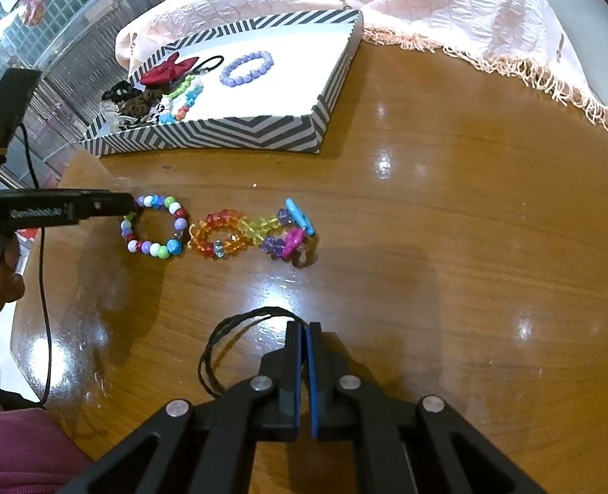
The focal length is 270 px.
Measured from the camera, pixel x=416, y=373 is 4.4 in away.
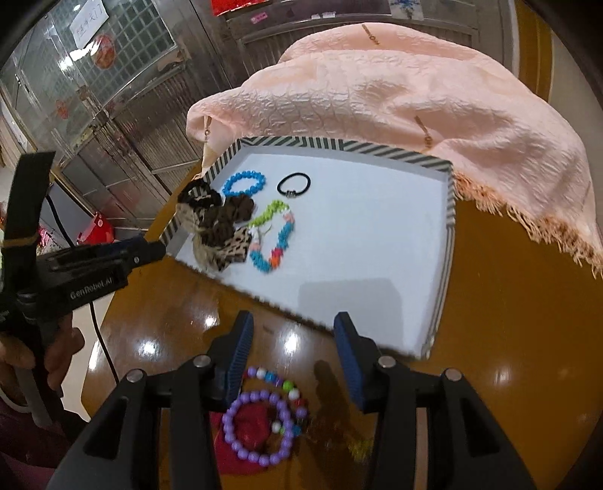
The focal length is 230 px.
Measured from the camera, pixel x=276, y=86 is 10.8 in away.
